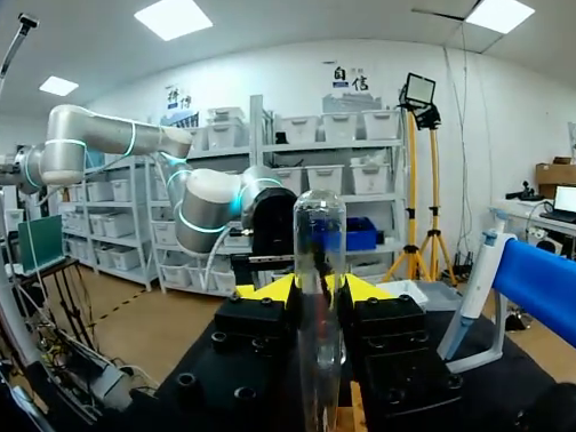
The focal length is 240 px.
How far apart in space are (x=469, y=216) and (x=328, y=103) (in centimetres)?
195.6

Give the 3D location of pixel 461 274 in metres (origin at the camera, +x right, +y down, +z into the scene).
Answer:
(1.762, 0.674, 1.989)

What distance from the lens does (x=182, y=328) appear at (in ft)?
5.499

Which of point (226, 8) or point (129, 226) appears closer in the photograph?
point (226, 8)

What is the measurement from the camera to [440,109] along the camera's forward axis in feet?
6.461

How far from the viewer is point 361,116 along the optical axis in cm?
170.3

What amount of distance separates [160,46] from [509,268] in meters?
3.082

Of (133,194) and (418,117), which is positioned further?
(133,194)

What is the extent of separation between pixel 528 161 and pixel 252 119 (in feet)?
10.662

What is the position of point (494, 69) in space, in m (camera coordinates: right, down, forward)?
(2.488, -1.764, 1.707)

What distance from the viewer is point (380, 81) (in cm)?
205.0

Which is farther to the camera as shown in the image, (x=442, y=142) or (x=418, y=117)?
(x=442, y=142)

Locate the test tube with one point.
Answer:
[320, 368]

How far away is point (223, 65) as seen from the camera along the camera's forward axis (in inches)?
91.15

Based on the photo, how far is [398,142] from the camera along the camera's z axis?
63.75 inches

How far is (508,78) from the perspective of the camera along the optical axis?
5.484ft

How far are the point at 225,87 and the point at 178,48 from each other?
782 mm

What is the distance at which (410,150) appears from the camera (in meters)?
1.548
